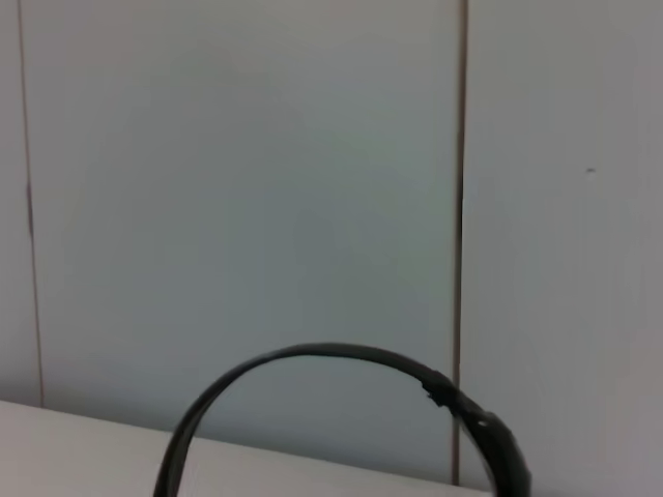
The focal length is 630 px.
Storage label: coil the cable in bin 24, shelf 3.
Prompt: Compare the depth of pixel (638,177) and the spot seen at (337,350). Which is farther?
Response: The spot seen at (337,350).

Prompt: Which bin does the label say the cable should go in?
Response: The label says the cable goes in bin 24.

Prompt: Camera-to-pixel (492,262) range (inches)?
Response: 16.5 inches.

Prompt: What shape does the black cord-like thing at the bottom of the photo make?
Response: A curved arch

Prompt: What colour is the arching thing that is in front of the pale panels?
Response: Black

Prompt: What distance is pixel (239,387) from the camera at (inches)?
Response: 19.9 inches.

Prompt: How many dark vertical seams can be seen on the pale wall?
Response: Two seams

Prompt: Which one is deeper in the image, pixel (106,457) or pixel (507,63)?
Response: Pixel (106,457).

